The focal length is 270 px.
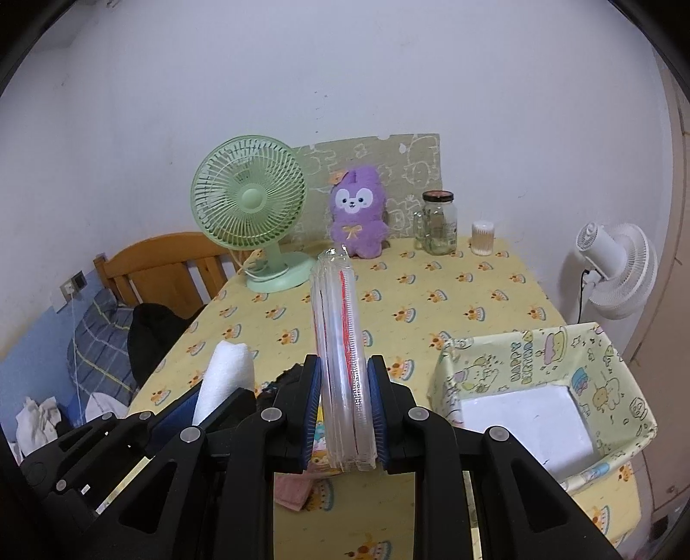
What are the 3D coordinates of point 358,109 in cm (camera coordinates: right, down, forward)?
(3.7, -45.1, 52.4)

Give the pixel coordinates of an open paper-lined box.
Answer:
[604, 378]

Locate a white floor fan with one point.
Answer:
(617, 267)

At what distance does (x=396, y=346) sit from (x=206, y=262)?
27.77 inches

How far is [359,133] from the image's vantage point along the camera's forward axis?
1.839 ft

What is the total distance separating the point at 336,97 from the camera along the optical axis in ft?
1.678

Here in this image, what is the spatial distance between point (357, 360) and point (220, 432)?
0.201ft

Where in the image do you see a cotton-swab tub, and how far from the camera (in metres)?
[482, 236], 0.531 metres

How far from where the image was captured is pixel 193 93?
50.6cm

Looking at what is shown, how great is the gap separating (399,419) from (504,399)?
0.778ft

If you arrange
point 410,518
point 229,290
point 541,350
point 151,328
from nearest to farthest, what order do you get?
point 410,518 → point 541,350 → point 229,290 → point 151,328

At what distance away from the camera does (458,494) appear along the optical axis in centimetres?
4.5

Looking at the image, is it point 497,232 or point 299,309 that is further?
point 497,232

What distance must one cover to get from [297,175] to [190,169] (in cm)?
46.8

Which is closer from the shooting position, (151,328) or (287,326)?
(287,326)

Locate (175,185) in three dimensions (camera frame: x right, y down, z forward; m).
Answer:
(-0.539, -0.357, 0.676)

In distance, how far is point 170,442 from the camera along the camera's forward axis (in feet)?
0.191

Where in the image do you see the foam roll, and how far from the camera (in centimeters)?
[224, 374], 11.7 centimeters

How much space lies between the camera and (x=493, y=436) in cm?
6.4

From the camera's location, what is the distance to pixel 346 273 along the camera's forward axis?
125 mm

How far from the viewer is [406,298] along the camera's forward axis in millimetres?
457
